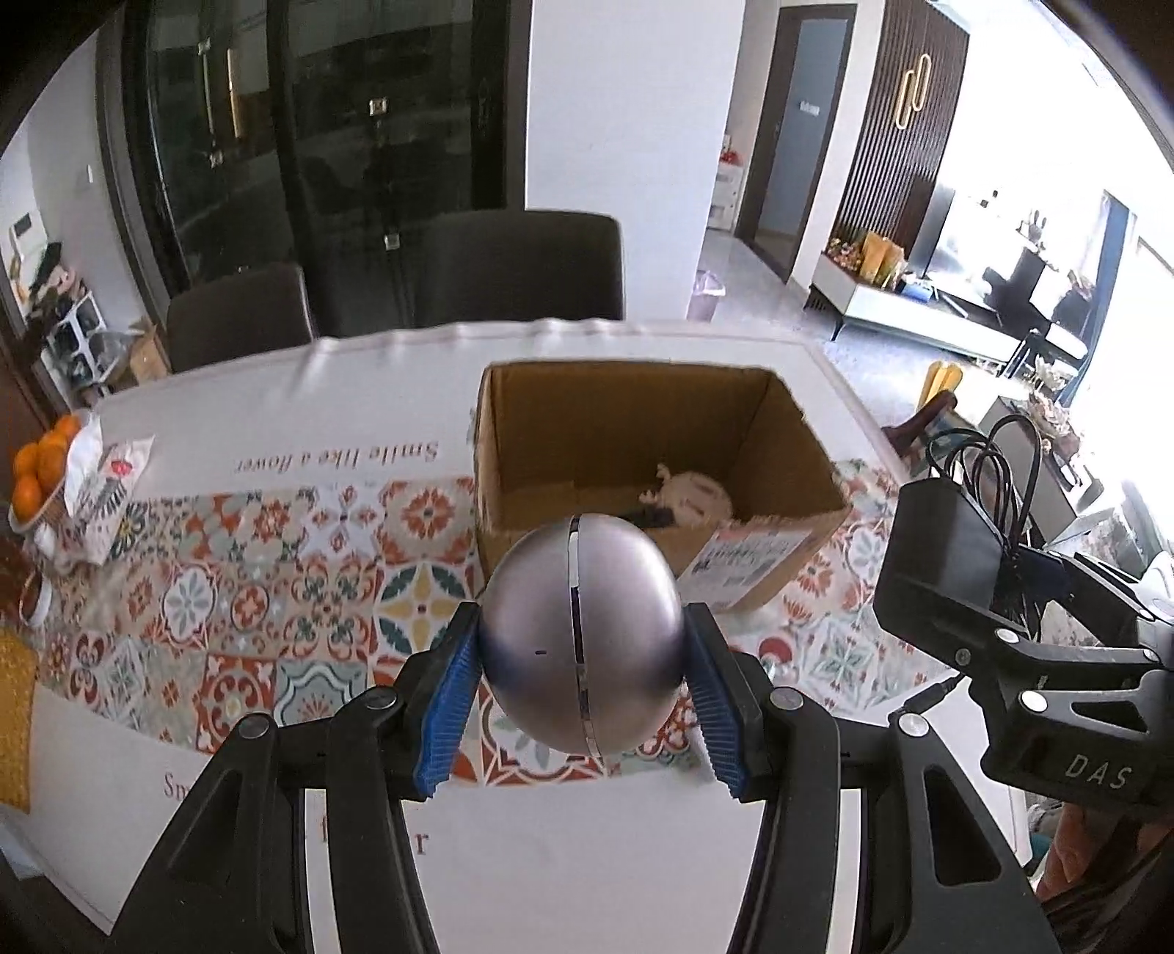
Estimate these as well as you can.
Is the silver metal ball too wide for the jaws at an opening of 20 millimeters? Yes or no?
Answer: yes
With the silver metal ball as the destination, does the cardboard box at (572,439) travel closer to the camera or farther from the camera?
Answer: closer
Which way, up or down in the image, would the cardboard box at (572,439) have to slide to end up at the silver metal ball?
Answer: down
